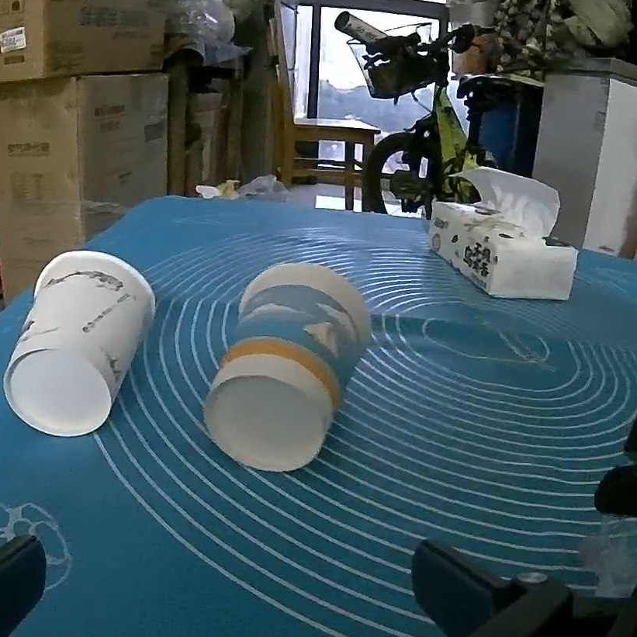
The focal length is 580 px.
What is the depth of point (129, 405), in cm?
28.7
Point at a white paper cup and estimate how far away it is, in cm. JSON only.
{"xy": [77, 356], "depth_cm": 23.8}
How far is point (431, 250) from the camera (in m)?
0.538
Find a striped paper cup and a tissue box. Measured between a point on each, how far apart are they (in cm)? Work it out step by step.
Striped paper cup: pixel (284, 379), depth ≈ 22.2 cm
Tissue box: pixel (503, 251), depth ≈ 41.9 cm
Offset in the image plane ≈ 22.7 cm
Depth offset = 41.9 - 22.2 = 19.7 cm
Distance = √(offset in the image plane² + depth offset²) = √(22.7² + 19.7²) = 30.1 cm
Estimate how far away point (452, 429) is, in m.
0.277
